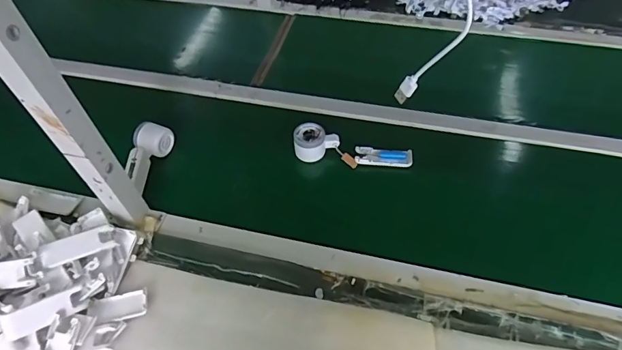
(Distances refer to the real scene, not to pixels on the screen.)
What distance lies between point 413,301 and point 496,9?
77.8 cm

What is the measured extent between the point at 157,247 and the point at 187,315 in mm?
134

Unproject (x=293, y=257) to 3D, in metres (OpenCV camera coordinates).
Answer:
(-0.028, 0.134, 0.680)

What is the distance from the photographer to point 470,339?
0.579 meters

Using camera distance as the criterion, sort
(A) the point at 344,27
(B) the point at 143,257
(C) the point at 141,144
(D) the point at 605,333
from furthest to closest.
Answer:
1. (A) the point at 344,27
2. (C) the point at 141,144
3. (B) the point at 143,257
4. (D) the point at 605,333

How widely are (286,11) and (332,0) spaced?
12.8cm

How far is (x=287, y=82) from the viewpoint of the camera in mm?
1162

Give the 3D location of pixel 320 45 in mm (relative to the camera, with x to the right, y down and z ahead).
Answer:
(27, -346, 1119)

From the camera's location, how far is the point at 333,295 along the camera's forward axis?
628 millimetres

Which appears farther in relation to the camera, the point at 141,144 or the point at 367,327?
the point at 141,144

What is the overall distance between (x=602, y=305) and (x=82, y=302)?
0.755m

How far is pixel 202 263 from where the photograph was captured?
676 millimetres

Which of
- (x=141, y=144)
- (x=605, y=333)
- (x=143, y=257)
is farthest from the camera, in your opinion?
(x=141, y=144)

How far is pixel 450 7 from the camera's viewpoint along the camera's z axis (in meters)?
1.046

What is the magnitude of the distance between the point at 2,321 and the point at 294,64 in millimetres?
852

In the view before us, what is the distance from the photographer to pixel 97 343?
0.580 m

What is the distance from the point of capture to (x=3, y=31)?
0.427 metres

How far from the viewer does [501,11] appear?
40.24 inches

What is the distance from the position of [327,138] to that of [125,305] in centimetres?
43.1

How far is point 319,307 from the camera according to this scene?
613 mm

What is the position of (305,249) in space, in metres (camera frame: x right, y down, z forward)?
(-0.010, 0.124, 0.698)

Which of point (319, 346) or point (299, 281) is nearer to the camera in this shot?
point (319, 346)

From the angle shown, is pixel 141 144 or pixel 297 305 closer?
pixel 297 305
